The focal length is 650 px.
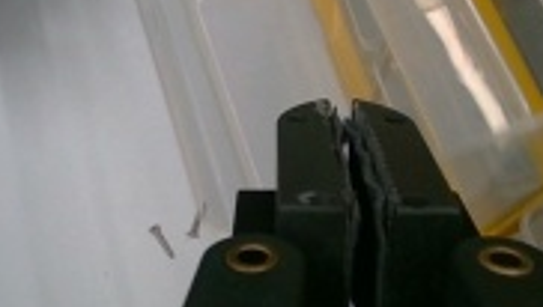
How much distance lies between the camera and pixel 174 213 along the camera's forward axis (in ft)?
1.452

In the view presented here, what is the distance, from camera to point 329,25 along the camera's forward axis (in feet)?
1.554

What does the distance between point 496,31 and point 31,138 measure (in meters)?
0.339

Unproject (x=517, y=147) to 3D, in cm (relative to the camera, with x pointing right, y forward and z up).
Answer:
(6.3, 16.6, 0.2)

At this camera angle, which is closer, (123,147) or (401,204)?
(401,204)

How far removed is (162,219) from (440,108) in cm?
25.6

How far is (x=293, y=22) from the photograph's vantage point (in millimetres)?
491

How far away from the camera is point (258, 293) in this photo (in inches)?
2.56

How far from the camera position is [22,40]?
490 millimetres

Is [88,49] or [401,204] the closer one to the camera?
[401,204]

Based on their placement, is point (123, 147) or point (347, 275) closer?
point (347, 275)

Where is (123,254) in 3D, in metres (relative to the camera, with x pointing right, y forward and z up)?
(-0.097, 0.434, -0.066)

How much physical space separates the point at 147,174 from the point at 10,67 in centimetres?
13.9

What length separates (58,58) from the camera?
0.485m

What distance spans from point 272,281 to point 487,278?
0.86 inches

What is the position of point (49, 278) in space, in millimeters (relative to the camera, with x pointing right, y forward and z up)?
(-144, 429, -81)

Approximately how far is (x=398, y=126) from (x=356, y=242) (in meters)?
0.021

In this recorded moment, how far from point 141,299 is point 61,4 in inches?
9.37

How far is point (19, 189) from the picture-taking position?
1.476 ft

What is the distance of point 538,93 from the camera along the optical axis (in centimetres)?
23.6

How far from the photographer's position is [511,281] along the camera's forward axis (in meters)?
0.067
